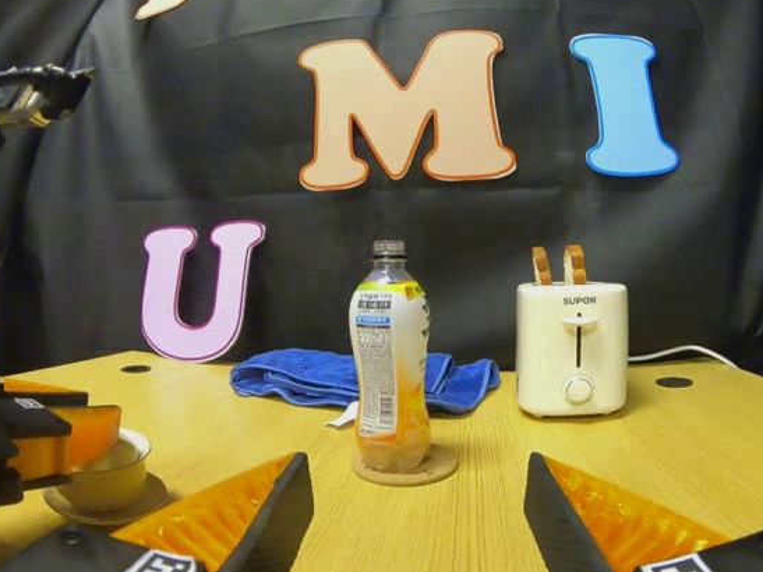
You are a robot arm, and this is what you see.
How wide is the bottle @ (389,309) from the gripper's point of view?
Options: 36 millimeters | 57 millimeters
57 millimeters
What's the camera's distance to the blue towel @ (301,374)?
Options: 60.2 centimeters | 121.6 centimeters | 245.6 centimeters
60.2 centimeters
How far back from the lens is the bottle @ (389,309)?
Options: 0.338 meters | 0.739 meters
0.338 meters
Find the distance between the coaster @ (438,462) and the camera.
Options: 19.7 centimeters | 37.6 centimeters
37.6 centimeters
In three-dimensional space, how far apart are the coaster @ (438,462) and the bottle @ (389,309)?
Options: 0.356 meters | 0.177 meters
0.177 meters
